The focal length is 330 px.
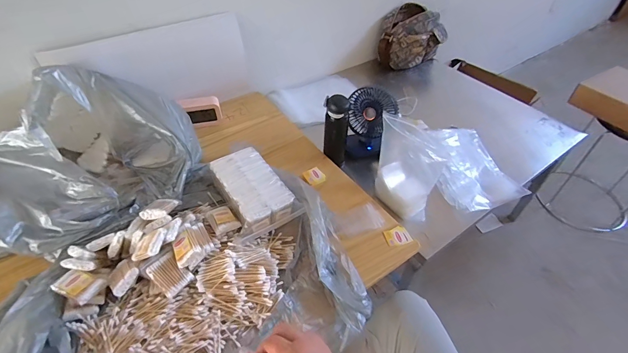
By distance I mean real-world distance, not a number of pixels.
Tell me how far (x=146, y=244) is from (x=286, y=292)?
295mm

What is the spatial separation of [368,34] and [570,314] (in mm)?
1334

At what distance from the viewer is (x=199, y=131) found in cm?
102.5

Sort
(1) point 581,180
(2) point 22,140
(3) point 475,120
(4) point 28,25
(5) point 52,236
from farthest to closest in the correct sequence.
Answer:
(1) point 581,180 > (3) point 475,120 > (4) point 28,25 > (2) point 22,140 > (5) point 52,236

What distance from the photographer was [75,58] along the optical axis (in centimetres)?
84.4

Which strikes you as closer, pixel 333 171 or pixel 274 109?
pixel 333 171

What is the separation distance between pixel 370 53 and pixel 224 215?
3.447ft

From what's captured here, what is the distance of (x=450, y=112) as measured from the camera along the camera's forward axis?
1548 mm

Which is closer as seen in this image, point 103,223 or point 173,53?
point 103,223

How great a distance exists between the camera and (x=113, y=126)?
2.660ft

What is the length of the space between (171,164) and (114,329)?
36.7cm

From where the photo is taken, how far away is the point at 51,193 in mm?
702

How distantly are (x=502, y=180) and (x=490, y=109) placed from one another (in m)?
0.554

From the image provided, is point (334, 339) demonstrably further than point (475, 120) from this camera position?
No

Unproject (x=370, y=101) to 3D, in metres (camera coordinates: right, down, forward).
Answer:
(0.160, -0.213, 0.926)

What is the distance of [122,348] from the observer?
0.560m

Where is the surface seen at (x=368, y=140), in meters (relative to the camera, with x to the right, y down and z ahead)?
(0.168, -0.109, 1.004)

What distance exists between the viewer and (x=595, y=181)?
1618mm

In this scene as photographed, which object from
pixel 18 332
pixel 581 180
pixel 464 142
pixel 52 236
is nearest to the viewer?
pixel 18 332

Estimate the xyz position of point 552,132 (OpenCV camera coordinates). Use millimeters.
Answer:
(833, -155, 1146)

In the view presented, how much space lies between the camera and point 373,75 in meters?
1.494

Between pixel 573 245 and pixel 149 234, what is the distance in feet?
5.001

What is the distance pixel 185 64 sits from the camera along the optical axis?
39.92 inches
